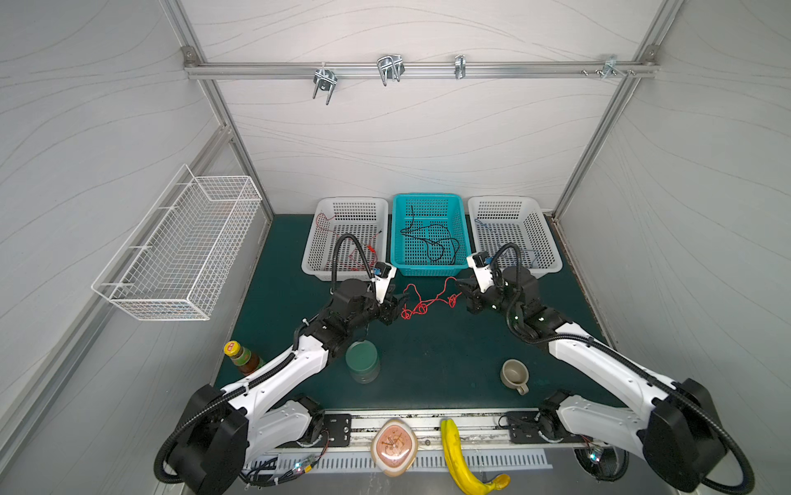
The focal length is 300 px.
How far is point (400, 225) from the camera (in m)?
1.19
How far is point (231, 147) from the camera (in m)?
1.00
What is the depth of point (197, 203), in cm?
90.0
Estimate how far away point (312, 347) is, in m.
0.56
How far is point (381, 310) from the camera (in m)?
0.72
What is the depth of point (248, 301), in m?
1.00
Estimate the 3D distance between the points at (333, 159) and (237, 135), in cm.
31.3
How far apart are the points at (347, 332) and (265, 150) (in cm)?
74.5
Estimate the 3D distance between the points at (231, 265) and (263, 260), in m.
0.43
